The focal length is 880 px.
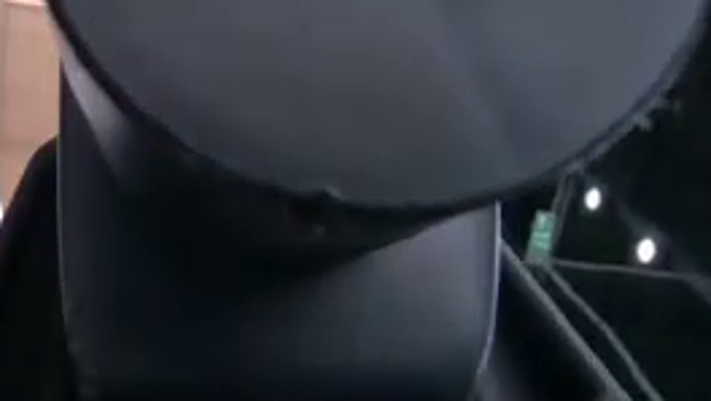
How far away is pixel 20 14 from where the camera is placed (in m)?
0.687

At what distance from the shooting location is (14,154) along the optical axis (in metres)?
0.709

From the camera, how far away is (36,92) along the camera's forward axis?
70.6cm

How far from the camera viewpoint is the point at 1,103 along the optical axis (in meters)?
0.704

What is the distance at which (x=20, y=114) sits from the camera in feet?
2.324
